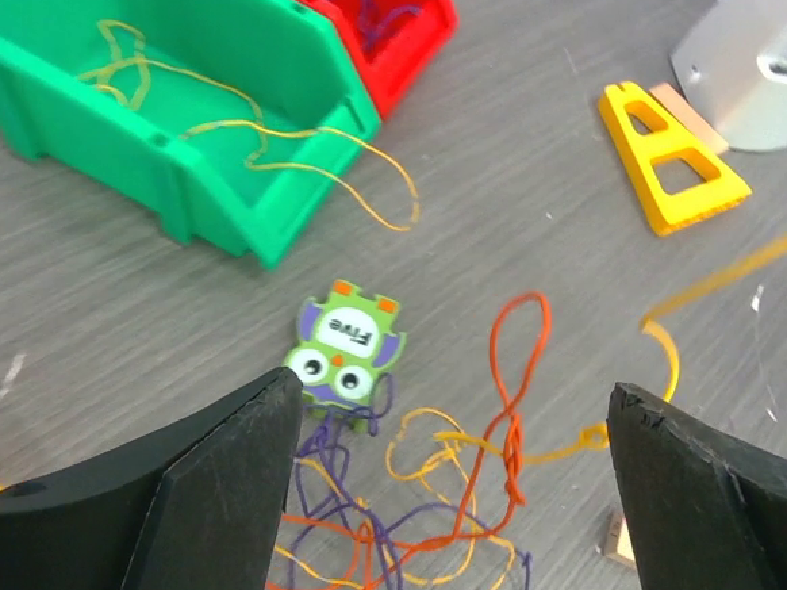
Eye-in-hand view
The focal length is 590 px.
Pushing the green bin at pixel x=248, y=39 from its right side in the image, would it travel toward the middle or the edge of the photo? the edge
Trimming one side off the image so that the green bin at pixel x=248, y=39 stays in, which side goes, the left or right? right
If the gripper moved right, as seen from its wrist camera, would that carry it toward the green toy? no
